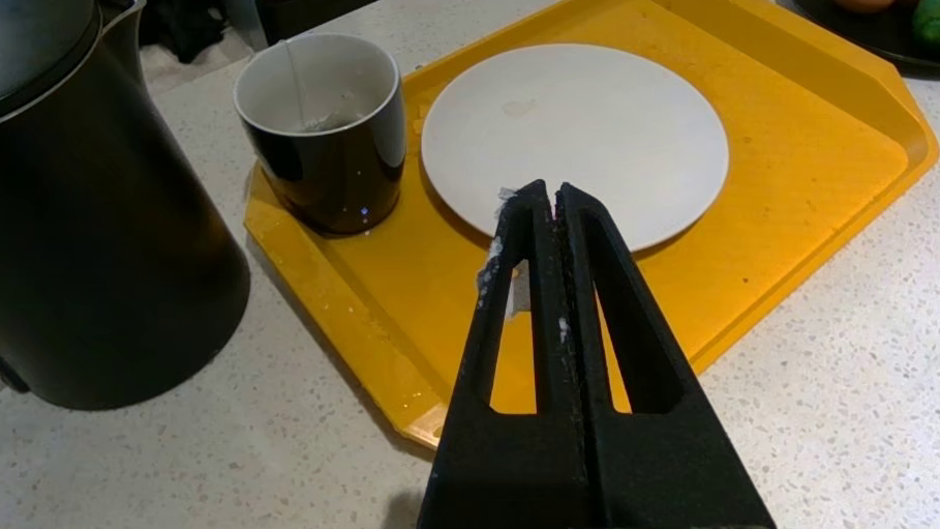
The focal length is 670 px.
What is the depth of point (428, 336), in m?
0.38
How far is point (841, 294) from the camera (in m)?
0.40
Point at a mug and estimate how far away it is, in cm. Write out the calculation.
Location: (316, 91)
Endpoints: (296, 37), (373, 225)
Size in pixels = sqrt((373 - 296)**2 + (225 - 37)**2) = 203 px
Physical size ~ 11.9 cm
Depth = focal length * physical size / size in pixels = 670 * 11.9 / 203 = 39.3 cm
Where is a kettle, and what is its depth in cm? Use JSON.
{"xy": [18, 195], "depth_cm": 25.3}
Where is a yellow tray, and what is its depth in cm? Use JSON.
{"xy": [831, 138], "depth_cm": 47.8}
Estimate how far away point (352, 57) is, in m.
0.39
